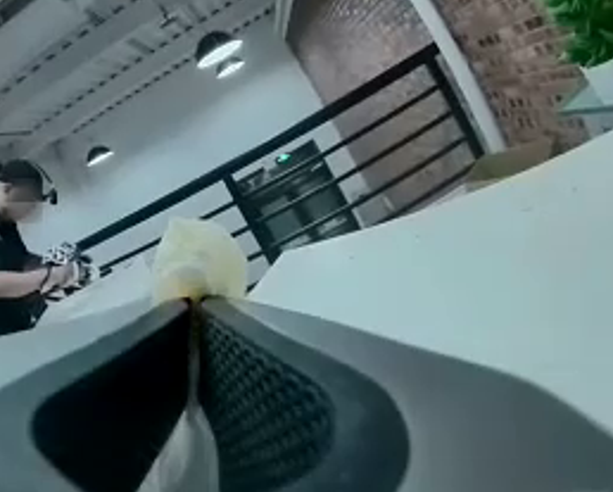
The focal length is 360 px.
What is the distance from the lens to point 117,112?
3.977m

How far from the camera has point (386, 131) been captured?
13.096 feet

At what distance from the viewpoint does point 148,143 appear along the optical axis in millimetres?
4211

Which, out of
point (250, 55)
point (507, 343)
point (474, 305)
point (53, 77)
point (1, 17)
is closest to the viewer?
point (507, 343)

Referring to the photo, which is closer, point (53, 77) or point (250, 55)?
point (53, 77)

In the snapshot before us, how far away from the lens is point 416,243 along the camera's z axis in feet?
2.144

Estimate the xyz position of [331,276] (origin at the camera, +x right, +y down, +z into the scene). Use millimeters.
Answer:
(47, 58, 711)

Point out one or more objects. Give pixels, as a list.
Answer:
- tissue (205, 257)

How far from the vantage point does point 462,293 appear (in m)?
0.485

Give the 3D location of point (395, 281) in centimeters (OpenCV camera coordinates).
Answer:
(13.8, 5.7, 59.3)

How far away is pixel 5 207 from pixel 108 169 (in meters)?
3.668

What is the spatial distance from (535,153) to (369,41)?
6.095 feet

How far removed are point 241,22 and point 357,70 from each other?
1747 mm

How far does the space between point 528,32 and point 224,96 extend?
3.698 m

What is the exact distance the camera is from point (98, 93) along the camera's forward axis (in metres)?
3.583

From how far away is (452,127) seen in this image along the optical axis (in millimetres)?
2550

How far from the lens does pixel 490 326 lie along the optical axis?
413mm

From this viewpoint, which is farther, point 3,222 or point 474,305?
point 3,222
